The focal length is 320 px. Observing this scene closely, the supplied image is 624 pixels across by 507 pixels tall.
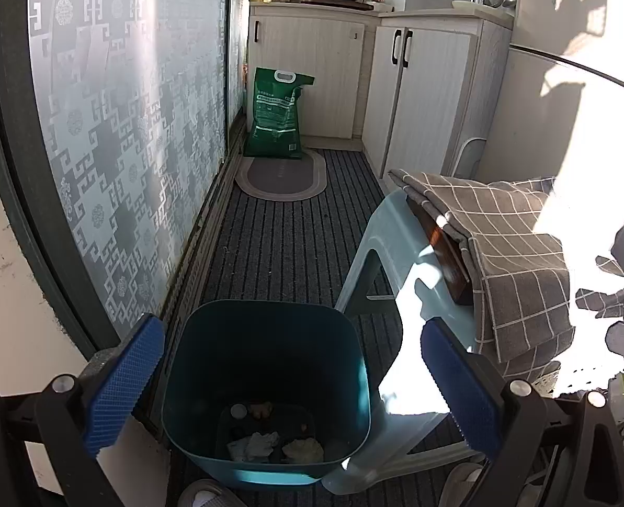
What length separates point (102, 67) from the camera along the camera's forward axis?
26.1cm

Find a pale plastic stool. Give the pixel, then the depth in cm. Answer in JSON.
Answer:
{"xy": [389, 257], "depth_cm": 37.2}

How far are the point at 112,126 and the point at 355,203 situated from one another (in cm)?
97.3

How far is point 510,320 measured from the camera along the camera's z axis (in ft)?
0.72

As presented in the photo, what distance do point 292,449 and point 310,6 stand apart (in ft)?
5.13

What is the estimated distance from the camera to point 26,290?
0.15 metres

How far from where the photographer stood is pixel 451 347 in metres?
0.09

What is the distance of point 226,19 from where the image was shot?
0.81m

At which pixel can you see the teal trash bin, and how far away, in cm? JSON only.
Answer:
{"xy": [267, 351], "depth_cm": 48.4}

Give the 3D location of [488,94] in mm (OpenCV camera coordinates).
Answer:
(411, -348, 584)

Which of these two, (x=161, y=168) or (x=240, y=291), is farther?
(x=240, y=291)

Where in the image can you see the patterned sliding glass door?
[125, 100]

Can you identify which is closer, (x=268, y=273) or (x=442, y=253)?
(x=442, y=253)

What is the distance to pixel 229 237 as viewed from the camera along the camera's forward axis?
972 mm

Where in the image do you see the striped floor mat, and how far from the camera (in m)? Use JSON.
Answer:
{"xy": [293, 226], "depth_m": 1.056}

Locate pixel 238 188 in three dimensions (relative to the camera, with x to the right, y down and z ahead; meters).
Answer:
(-0.282, -0.249, 1.199)

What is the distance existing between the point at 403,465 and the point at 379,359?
1.060ft

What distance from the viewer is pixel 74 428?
0.161ft

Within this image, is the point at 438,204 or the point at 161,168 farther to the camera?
the point at 161,168

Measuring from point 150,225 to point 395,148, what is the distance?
885 millimetres

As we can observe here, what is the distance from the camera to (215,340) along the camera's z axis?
43.7cm

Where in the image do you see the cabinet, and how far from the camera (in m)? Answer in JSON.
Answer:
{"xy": [319, 74], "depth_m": 1.338}
